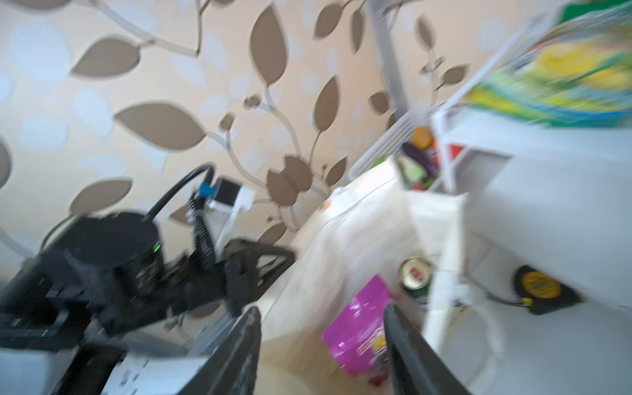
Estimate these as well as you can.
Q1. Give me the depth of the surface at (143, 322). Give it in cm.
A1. 21.5 cm

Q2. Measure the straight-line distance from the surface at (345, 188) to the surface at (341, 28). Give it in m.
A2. 0.475 m

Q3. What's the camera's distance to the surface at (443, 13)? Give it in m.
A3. 0.535 m

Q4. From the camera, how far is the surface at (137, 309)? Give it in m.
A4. 0.208 m

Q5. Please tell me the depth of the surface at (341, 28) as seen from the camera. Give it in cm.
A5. 59.4 cm

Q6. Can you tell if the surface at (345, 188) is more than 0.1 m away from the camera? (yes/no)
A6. yes

